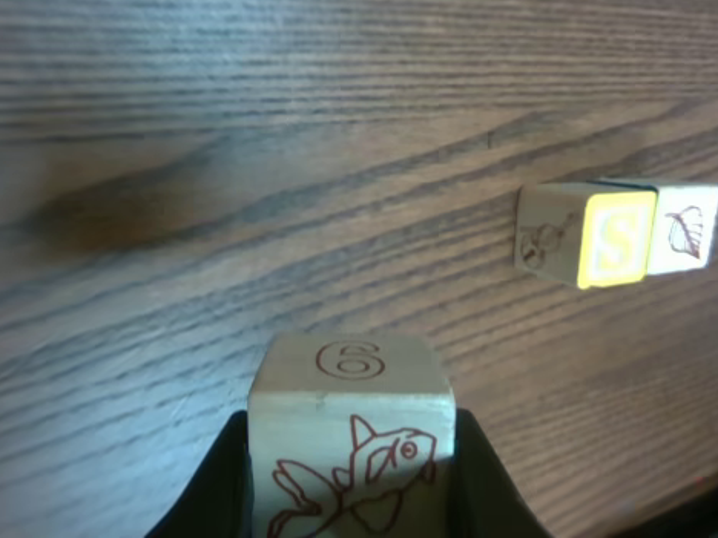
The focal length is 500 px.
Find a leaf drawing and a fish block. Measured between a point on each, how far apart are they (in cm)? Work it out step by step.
Leaf drawing: at (686, 221), depth ~ 16.6 cm
Fish block: at (352, 406), depth ~ 7.3 cm
Difference in the image plane ~ 11.9 cm
Depth difference = 16.6 - 7.3 = 9.3 cm
Distance = sqrt(difference in the image plane**2 + depth difference**2) = sqrt(11.9**2 + 9.3**2) = 15.1 cm
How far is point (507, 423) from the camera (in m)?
0.20
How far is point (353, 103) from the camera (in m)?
0.15
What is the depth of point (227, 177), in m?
0.14
